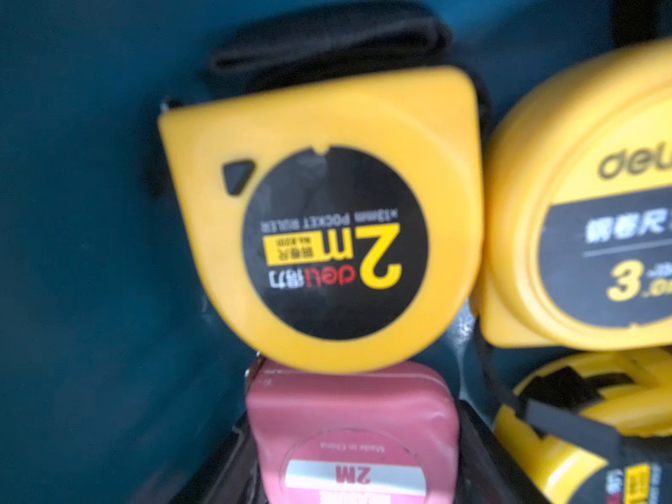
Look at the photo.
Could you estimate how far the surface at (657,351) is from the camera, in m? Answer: 0.069
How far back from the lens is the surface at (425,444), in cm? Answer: 7.1
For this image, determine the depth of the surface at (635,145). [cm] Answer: 4.4
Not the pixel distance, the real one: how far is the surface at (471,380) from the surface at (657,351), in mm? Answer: 46
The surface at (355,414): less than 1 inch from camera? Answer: no
